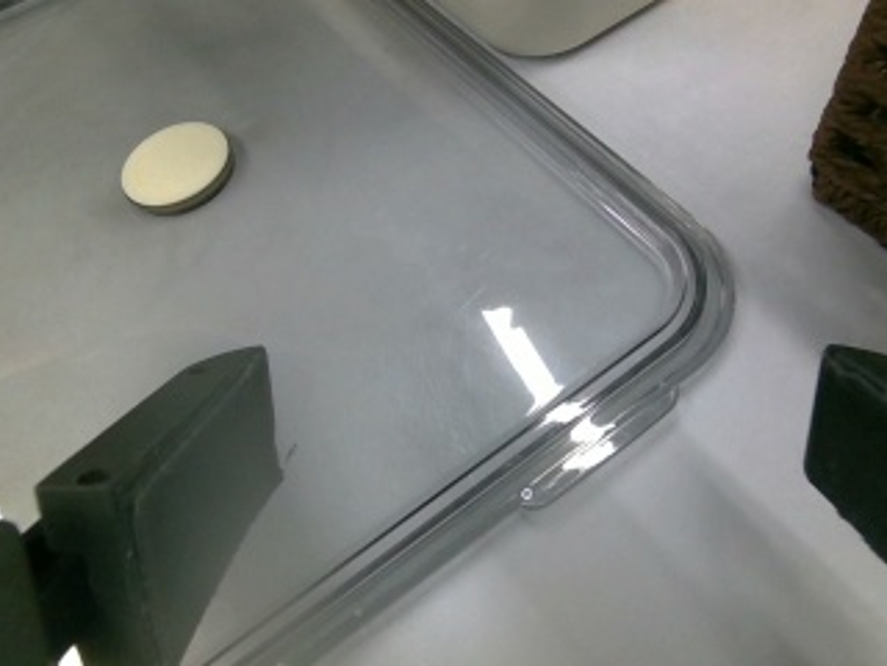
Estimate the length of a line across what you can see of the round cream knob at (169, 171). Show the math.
Physical span: about 3.6 cm
Edge pixels: (124, 186), (234, 150)
Span in pixels = sqrt((234 - 124)^2 + (186 - 150)^2) = 116 px
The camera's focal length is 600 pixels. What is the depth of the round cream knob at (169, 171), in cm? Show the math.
Distance from the camera = focal length * physical span / span in pixels = 600 * 3.6 / 116 = 18.6 cm
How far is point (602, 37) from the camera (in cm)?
19.8
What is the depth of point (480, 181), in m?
0.174
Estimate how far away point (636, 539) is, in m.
0.121
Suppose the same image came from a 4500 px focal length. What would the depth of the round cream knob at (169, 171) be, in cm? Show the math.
Distance from the camera = focal length * physical span / span in pixels = 4500 * 3.6 / 116 = 139.7 cm
